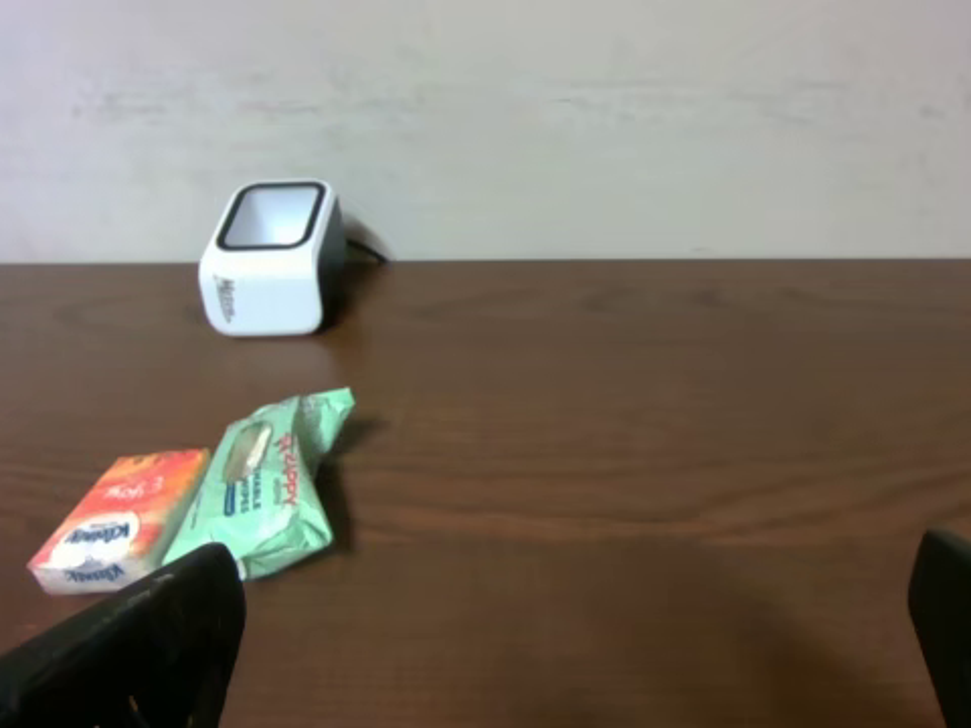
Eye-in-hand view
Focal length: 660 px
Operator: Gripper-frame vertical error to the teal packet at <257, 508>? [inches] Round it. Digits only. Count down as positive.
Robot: 4
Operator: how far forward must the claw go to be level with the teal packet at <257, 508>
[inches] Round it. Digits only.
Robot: 6
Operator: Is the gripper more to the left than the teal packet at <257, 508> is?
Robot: nope
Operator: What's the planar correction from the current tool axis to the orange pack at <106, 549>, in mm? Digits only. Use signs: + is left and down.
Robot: 198, 118
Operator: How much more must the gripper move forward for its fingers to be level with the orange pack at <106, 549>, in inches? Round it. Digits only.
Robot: 6
